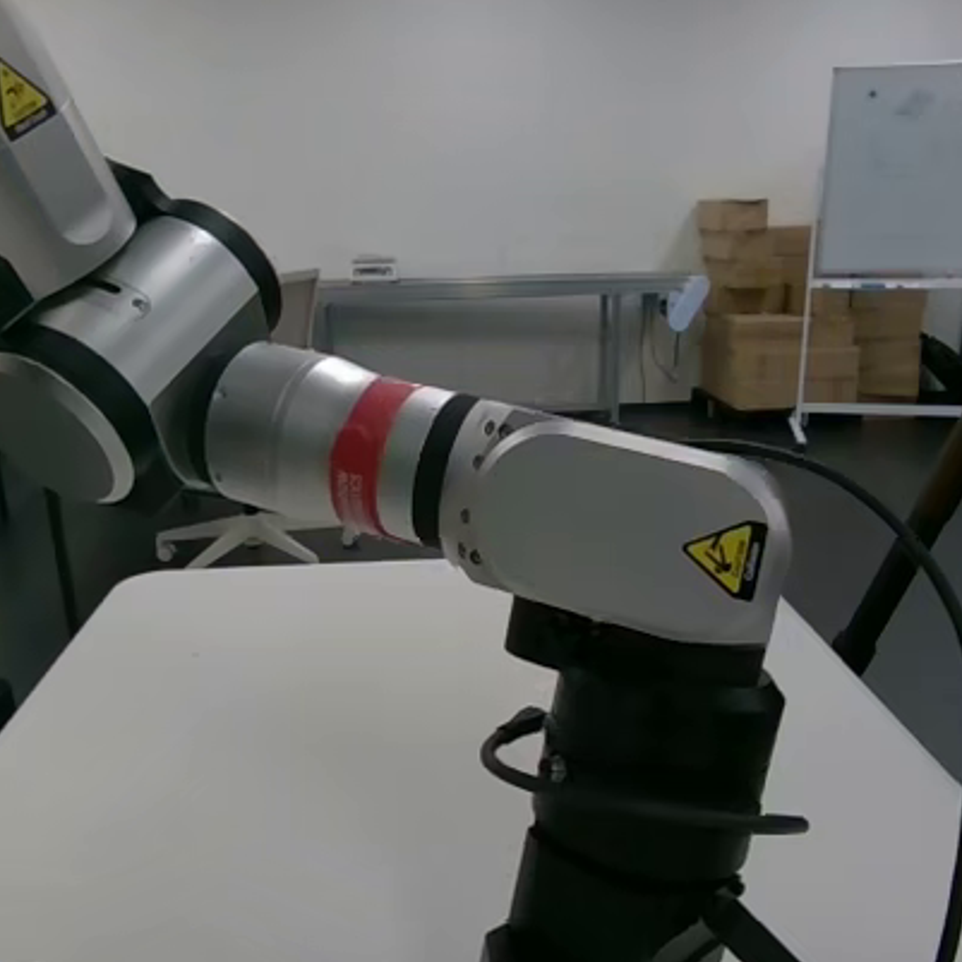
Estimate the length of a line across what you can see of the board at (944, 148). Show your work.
Physical size ~ 95.0 cm
Endpoints: (944, 63), (944, 277)
Size in the image = 277 - 63 = 214 px
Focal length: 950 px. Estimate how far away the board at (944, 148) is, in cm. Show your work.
Distance from the camera = focal length * physical size / size in the image = 950 * 95.0 / 214 = 421.7 cm
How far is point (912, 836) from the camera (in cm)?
61.9
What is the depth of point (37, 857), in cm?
61.7
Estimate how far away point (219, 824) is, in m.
0.647
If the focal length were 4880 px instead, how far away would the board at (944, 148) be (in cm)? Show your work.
Distance from the camera = focal length * physical size / size in the image = 4880 * 95.0 / 214 = 2166.4 cm
